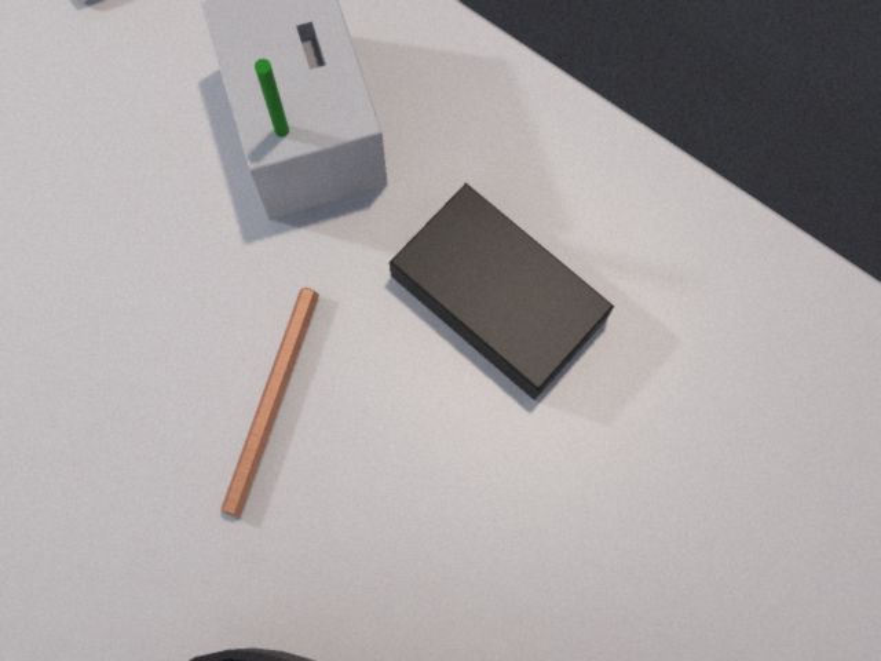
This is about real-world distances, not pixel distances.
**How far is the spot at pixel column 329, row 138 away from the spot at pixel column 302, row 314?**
6.1 centimeters

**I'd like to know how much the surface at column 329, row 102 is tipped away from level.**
0 degrees

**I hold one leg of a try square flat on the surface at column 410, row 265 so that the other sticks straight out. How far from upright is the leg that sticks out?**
1 degree

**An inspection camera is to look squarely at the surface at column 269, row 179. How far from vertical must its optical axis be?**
90 degrees

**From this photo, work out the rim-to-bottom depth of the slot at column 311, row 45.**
1.0 centimeters

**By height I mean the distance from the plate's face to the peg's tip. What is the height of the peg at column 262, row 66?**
4.1 centimeters

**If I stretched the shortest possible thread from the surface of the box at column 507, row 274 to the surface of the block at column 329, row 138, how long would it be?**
2.4 centimeters

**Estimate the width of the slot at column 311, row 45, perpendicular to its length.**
0.6 centimeters

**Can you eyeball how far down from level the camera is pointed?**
74 degrees

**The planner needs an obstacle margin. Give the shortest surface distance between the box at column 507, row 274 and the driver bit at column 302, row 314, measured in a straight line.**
2.5 centimeters

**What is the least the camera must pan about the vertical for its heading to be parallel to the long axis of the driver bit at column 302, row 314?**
16 degrees

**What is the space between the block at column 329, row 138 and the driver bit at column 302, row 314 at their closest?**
2.9 centimeters

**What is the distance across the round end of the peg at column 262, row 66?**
0.5 centimeters

